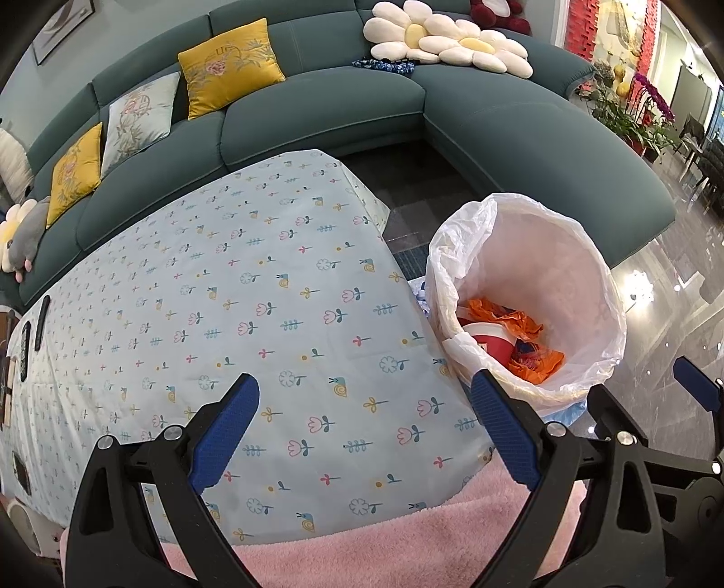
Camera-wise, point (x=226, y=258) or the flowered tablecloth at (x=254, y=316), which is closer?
The flowered tablecloth at (x=254, y=316).
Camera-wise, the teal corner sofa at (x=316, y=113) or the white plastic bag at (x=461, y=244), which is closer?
The white plastic bag.
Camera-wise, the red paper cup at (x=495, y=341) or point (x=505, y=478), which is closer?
Point (x=505, y=478).
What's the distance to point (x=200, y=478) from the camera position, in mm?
58 millimeters.
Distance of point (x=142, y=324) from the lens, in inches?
11.7 inches.
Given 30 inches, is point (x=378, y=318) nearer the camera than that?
Yes.
